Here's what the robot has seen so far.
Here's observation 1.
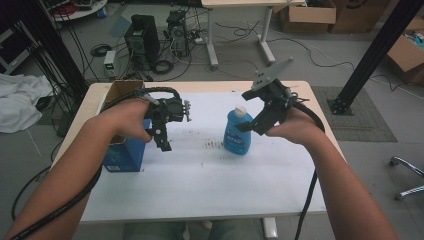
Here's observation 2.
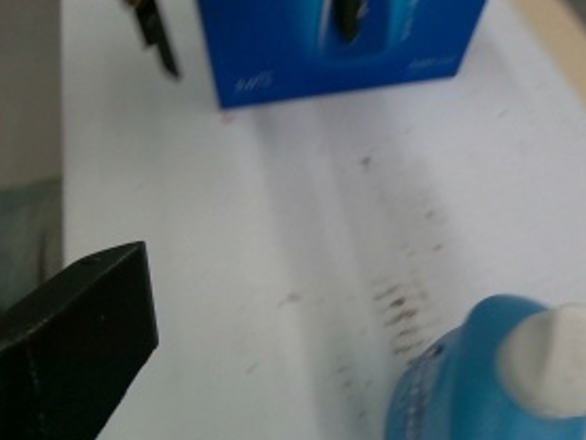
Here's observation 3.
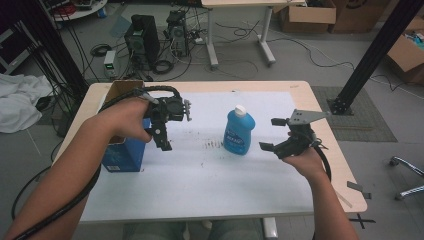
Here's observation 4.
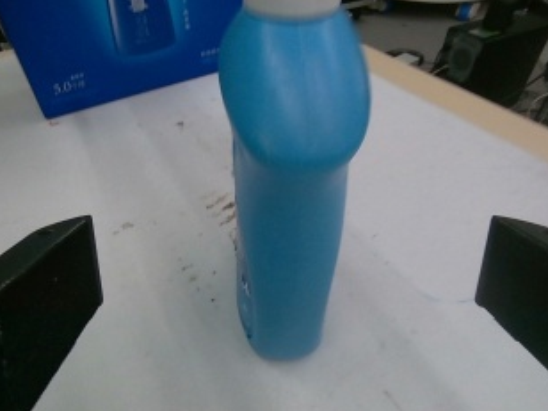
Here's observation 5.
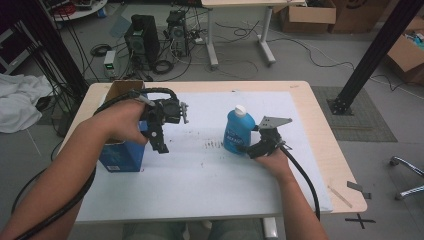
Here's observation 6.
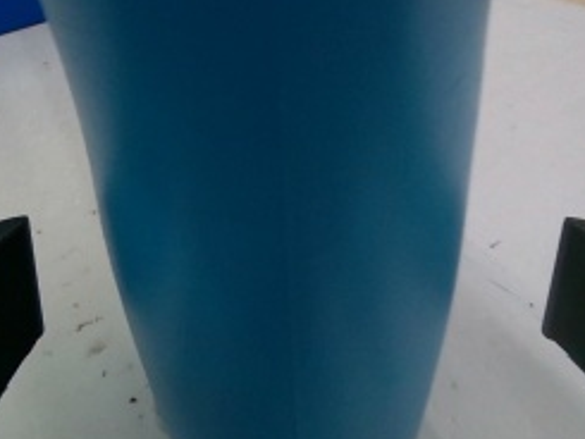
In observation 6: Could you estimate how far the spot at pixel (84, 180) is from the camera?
Around 21.5 cm.

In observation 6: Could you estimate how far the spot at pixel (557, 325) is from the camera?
Around 9.9 cm.

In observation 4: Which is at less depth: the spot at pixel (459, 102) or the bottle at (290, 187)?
The bottle at (290, 187).

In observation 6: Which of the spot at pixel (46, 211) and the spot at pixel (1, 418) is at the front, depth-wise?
The spot at pixel (1, 418).

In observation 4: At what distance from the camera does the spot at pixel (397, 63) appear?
Around 52.5 cm.

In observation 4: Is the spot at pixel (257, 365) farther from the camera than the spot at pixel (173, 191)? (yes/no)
No.

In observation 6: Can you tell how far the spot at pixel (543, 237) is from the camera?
Around 18.5 cm.

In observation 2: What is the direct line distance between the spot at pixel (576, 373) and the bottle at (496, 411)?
Around 3.1 cm.

